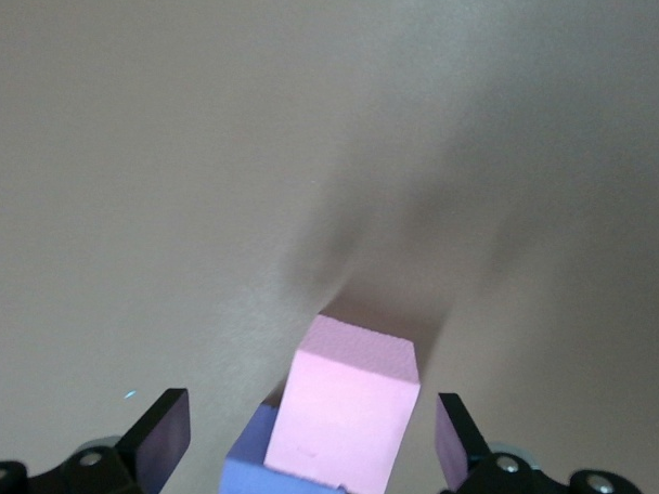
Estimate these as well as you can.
Could you tell me how far apart the leaning block at (347, 418) and the low block at (266, 479) really are? Round it.
5 cm
Depth comparison between pixel (42, 158) and the leaning block at (347, 418): which is farther?
pixel (42, 158)
What's the camera's distance to the low block at (266, 479)? Round it.
20 cm
What's the z-distance of pixel (224, 48) from the camera? Round it.
25 cm
How far off is pixel (658, 204) from whoever took this picture? Round it.
23 cm
Quick one: depth of pixel (272, 195)? Round it.
25 cm
Is pixel (124, 444) more in the foreground than pixel (29, 200)? (yes/no)
yes
How far away from the viewer does pixel (156, 415) sit? Round it.
13 cm
